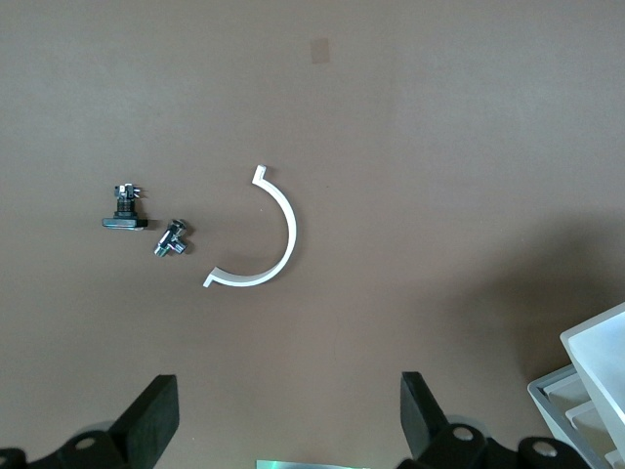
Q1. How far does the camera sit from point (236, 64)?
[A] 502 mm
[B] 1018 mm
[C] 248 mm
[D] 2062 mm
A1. [A] 502 mm

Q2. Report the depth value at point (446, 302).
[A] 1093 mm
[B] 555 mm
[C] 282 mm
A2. [B] 555 mm

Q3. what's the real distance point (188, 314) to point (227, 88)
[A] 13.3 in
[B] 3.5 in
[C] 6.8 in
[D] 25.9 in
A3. [A] 13.3 in

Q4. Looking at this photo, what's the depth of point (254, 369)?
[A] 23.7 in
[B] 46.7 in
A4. [A] 23.7 in

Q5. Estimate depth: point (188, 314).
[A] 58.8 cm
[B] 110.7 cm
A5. [A] 58.8 cm

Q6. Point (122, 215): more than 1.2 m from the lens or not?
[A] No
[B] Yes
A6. [A] No

